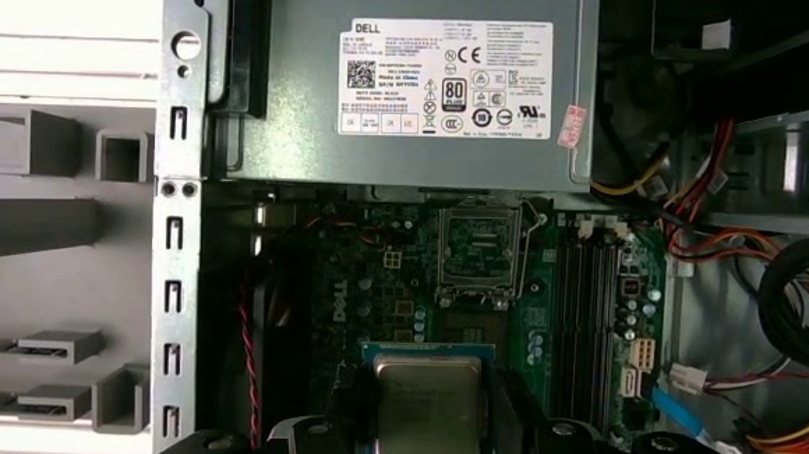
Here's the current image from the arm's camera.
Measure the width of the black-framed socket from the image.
4.9 centimetres

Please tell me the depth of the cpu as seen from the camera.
15.8 centimetres

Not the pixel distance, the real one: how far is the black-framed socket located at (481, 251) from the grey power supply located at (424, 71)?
16.6 centimetres

